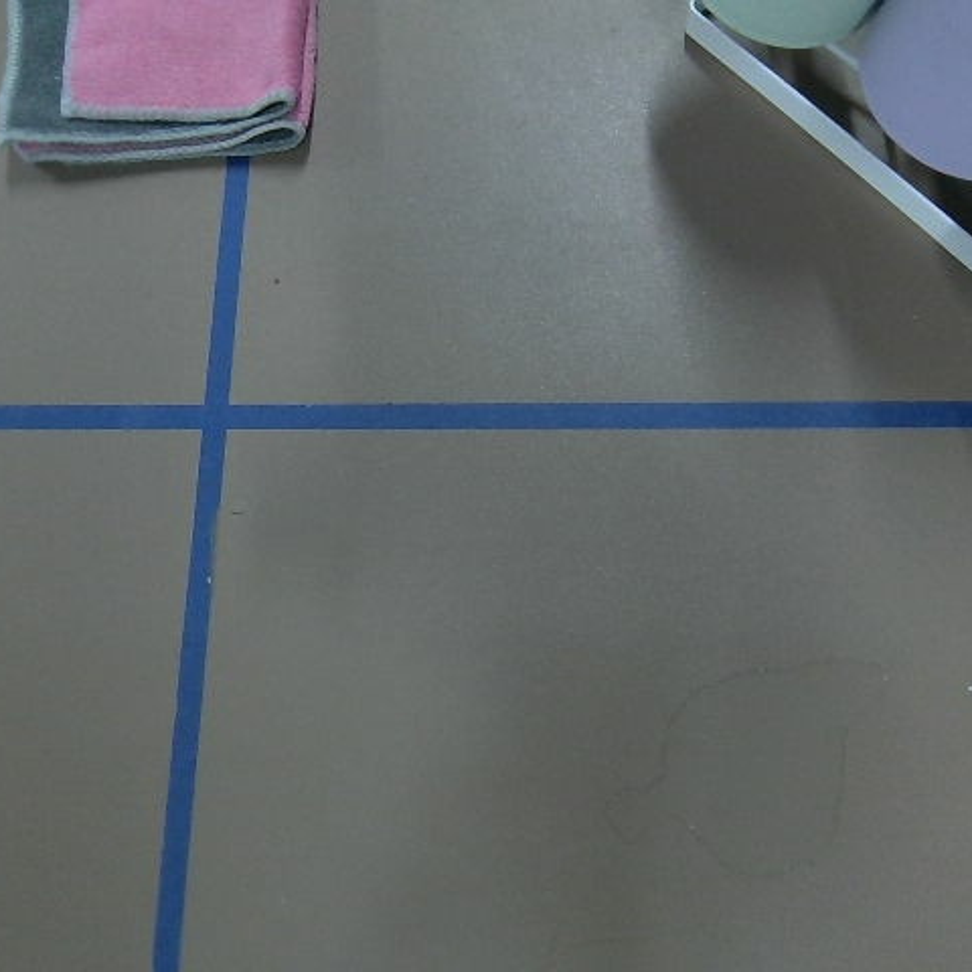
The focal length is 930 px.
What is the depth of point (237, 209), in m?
0.387
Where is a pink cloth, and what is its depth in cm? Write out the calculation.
Position in the image: (146, 59)
Edges: (68, 56), (313, 62)
Size in the image = √((313 − 68)² + (62 − 56)²) = 245 px
Real size ≈ 10.5 cm
Depth = focal length × real size ÷ size in the image = 930 × 10.5 ÷ 245 = 39.9 cm
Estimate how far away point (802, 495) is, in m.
0.341
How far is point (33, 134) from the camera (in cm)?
38.6
